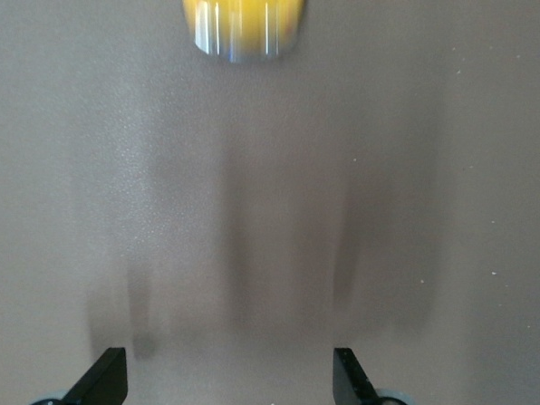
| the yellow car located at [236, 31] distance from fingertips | 5.5 in |
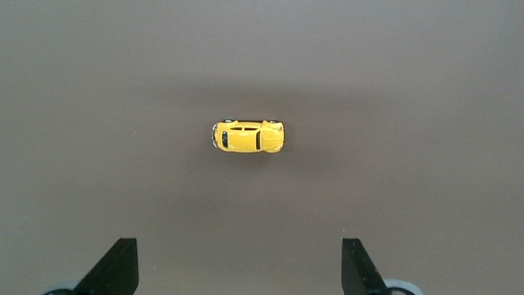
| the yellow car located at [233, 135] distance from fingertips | 13.9 in |
